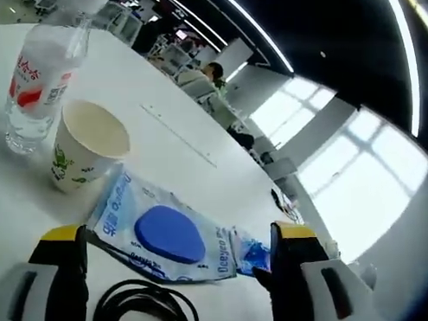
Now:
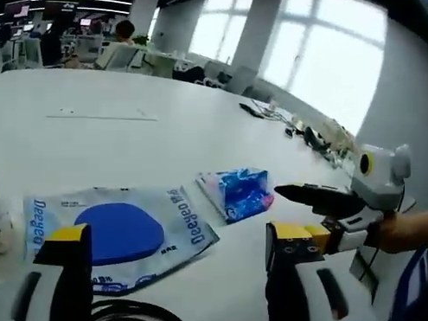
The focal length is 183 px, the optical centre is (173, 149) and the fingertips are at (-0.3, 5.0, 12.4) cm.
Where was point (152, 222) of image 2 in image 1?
[200, 242]
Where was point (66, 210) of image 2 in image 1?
[144, 196]
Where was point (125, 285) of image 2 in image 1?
[167, 276]
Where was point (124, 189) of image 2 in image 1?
[188, 207]
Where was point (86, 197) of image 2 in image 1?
[162, 196]
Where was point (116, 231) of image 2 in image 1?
[175, 234]
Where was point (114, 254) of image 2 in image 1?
[167, 250]
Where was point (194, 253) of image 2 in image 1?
[218, 277]
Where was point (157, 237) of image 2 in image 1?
[199, 254]
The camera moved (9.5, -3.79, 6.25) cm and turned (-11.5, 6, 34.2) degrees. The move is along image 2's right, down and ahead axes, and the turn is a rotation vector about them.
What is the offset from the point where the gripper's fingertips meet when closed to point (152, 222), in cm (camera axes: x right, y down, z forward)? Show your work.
Match in image 1: (200, 242)
Lens distortion: too large to triangulate
Depth by eye ≈ 20.9 cm
Right of the camera ≈ -2.6 cm
Down from the camera ≈ 8.9 cm
Offset = (right, down, depth) - fingertips = (-2.6, 8.9, 20.9) - (-0.3, 5.0, 12.4) = (-2.3, 3.9, 8.5) cm
Between the fingers? no
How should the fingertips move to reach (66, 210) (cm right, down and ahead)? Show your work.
Match in image 1: (144, 196)
Lens distortion: too large to triangulate
Depth by eye ≈ 18.4 cm
Right of the camera ≈ -13.0 cm
Down from the camera ≈ 7.4 cm
Offset = (right, down, depth) - fingertips = (-13.0, 7.4, 18.4) - (-0.3, 5.0, 12.4) = (-12.7, 2.4, 6.0) cm
Between the fingers? no
